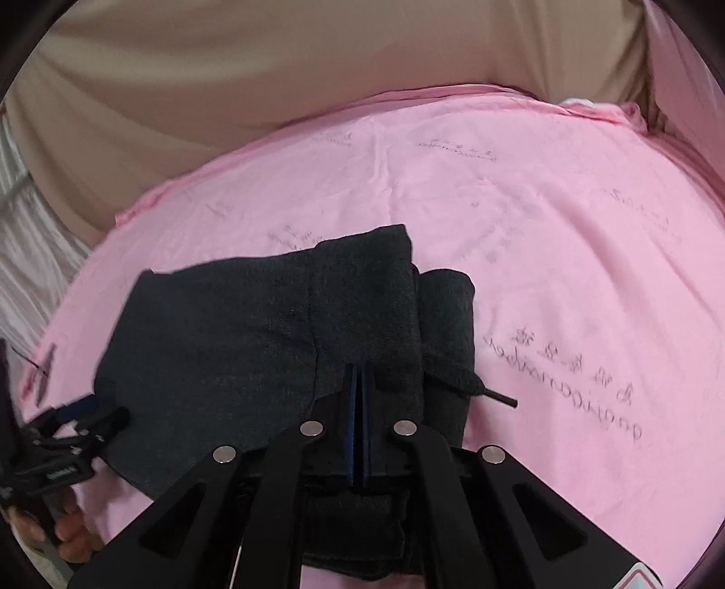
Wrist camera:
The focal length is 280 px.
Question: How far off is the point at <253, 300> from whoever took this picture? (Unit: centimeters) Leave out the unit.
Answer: 18.1

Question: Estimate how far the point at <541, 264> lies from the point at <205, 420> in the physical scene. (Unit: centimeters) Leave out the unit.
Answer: 23.4

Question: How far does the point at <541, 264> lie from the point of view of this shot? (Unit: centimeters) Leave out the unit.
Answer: 15.9

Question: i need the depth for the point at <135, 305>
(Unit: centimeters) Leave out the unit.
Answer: 22.3

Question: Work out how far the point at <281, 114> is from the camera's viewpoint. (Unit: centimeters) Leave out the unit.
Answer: 42.6

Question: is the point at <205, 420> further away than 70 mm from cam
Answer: Yes

